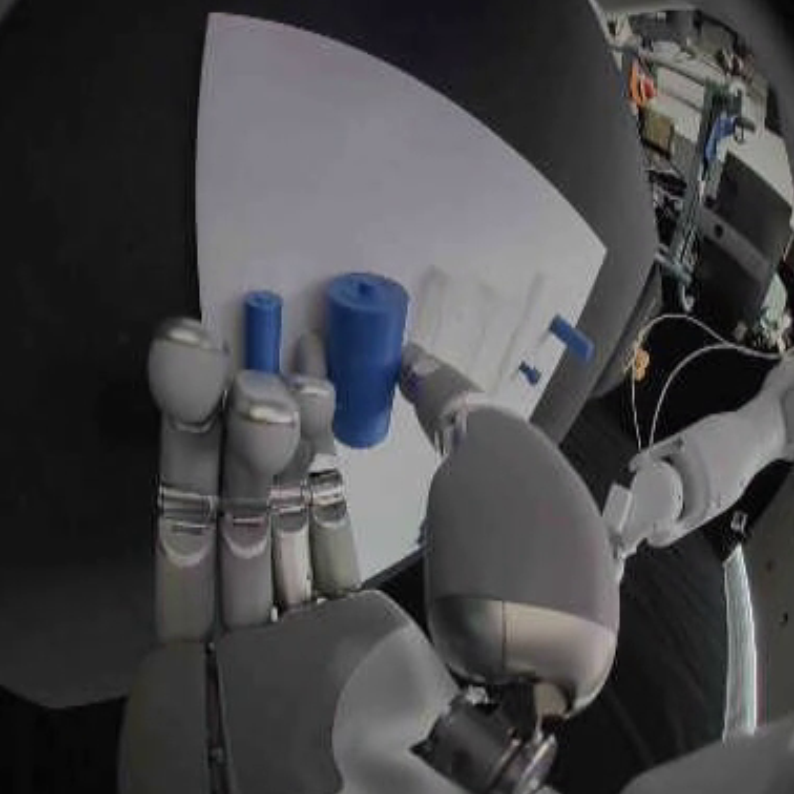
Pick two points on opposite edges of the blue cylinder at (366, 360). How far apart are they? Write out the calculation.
Physical size ≈ 2.9 cm
Edge pixels: (328, 360), (400, 360)
Apparent size = 400 - 328 = 72 px
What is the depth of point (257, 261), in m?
0.10
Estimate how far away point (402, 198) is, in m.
0.11
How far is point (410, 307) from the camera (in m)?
0.14
